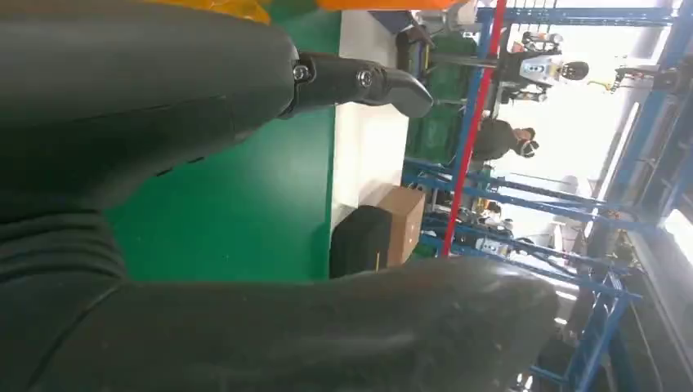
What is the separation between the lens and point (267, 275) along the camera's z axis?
67.3 cm

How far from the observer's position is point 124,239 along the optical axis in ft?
1.25
